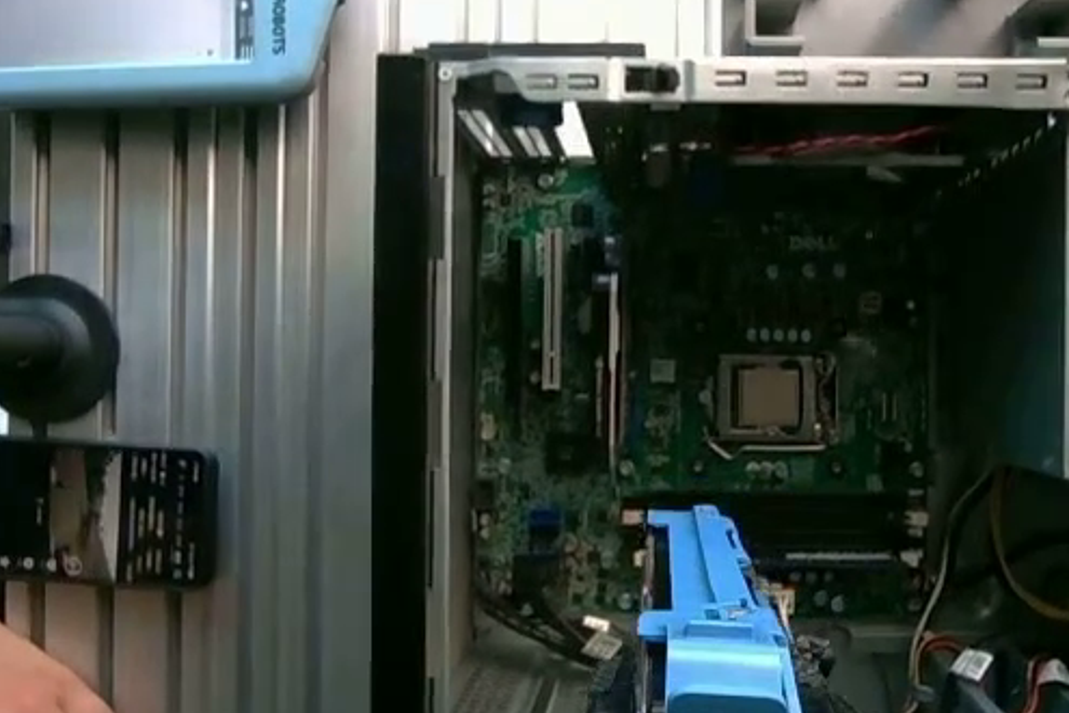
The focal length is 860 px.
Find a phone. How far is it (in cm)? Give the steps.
Location: (59, 510)
Edges: (85, 581), (94, 443)
Span in the image = √((94 − 85)² + (581 − 443)²) = 138 px
Physical span ≈ 7.7 cm
Distance from the camera = focal length × physical span / span in the image = 860 × 7.7 / 138 = 48.0 cm
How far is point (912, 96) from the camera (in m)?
0.31
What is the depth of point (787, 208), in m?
0.46
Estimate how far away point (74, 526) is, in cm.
46.7
